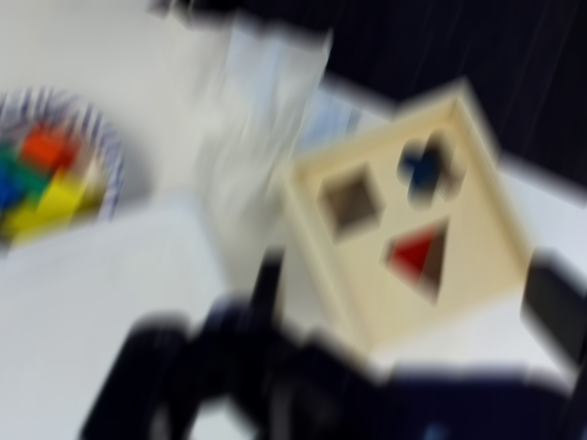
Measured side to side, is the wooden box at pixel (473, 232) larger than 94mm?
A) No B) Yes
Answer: B
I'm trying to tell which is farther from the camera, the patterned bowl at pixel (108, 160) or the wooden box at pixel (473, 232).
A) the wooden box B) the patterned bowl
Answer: B
